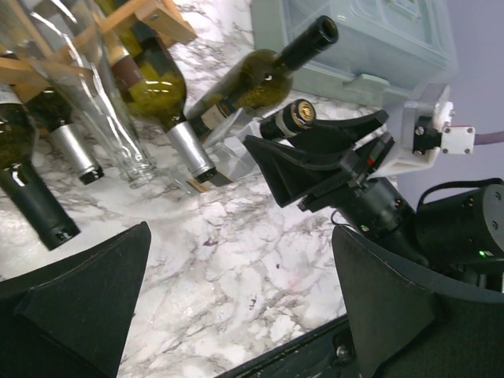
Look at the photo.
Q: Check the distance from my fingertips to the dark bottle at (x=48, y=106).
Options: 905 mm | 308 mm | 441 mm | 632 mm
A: 308 mm
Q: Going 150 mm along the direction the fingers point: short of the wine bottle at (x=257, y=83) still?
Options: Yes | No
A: Yes
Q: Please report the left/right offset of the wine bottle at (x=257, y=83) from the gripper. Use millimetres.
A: 11 mm to the right
